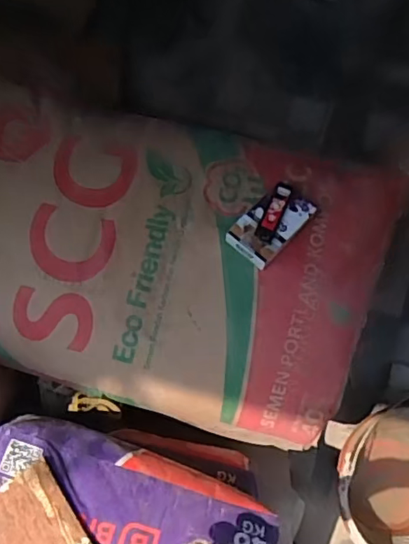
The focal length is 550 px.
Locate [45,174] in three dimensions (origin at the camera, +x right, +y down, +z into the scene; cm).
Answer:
(-19.1, -11.6, 66.6)

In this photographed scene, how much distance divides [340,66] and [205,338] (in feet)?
2.250

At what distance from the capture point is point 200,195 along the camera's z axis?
0.681 m

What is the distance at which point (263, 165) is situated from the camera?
69.9 centimetres

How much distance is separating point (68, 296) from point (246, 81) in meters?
0.734

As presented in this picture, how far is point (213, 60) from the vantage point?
1.183 metres

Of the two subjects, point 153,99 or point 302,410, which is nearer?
point 302,410

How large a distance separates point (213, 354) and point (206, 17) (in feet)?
2.578

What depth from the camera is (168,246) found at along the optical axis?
25.94 inches

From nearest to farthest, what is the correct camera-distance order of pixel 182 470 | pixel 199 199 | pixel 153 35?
pixel 182 470 < pixel 199 199 < pixel 153 35

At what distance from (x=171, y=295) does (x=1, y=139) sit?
0.947 ft

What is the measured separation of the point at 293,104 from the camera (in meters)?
1.159

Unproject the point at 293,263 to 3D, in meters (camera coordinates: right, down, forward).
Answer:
(0.102, -0.008, 0.644)

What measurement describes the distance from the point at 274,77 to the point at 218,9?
0.174 metres

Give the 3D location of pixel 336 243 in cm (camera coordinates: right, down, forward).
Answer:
(15.5, -3.2, 66.8)

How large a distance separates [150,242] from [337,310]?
0.768 feet

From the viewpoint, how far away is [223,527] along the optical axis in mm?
568

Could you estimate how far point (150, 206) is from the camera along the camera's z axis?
0.668m

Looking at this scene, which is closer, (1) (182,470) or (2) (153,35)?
(1) (182,470)

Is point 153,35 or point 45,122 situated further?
point 153,35

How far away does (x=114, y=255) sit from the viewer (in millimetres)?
647

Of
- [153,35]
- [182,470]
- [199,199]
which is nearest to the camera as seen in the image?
[182,470]

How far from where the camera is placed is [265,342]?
0.652 m
